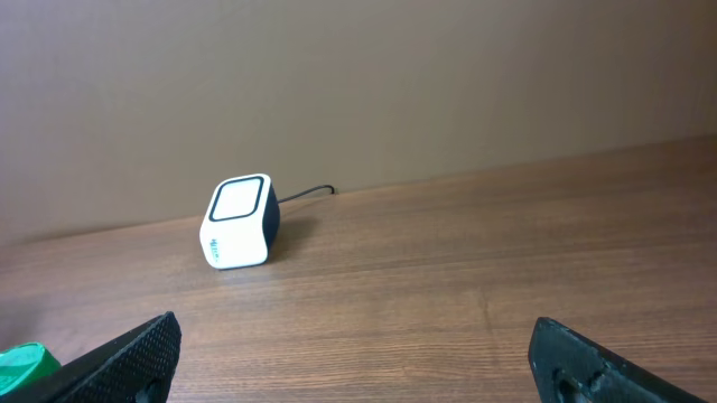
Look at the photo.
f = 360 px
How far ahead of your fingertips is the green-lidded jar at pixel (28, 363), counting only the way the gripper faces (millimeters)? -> 131 mm.
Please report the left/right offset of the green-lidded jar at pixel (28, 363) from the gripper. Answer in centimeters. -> Left by 25.7 cm.
